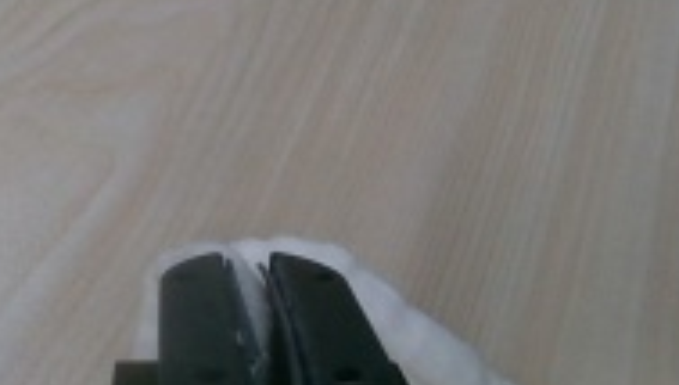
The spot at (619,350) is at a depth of 7.6 inches.
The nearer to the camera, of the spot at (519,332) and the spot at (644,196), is the spot at (519,332).
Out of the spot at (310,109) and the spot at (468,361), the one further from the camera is the spot at (310,109).
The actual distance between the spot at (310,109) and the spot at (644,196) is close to 3.8 inches.
